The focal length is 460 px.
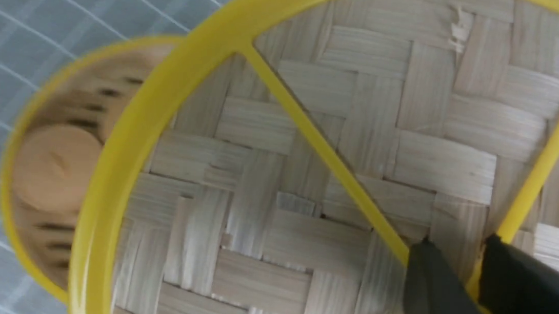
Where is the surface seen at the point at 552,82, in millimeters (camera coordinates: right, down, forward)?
(85, -23, 147)

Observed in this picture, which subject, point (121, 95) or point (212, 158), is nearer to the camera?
point (212, 158)

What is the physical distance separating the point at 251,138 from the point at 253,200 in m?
0.02

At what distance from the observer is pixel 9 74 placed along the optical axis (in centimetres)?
39.0

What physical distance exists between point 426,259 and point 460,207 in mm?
41

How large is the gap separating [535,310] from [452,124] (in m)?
0.07

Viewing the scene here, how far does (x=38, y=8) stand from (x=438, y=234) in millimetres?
400

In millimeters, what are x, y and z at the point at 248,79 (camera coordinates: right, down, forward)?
(-10, -26, 157)

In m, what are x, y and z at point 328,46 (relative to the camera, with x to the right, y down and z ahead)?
(0.016, -0.037, 0.156)

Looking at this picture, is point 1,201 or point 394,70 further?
point 1,201

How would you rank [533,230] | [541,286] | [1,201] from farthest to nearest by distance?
[1,201]
[533,230]
[541,286]

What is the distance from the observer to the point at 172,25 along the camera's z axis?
16.69 inches

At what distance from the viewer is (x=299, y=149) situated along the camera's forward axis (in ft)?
0.49

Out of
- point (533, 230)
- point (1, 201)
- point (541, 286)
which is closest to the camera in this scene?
point (541, 286)

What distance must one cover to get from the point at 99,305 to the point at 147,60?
0.741ft

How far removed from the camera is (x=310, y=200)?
0.15 m

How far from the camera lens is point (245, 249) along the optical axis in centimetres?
14.5

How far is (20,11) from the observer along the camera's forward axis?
400 millimetres

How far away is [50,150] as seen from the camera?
0.30 meters

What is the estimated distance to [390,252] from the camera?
140 mm

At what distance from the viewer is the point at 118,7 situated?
41.8cm
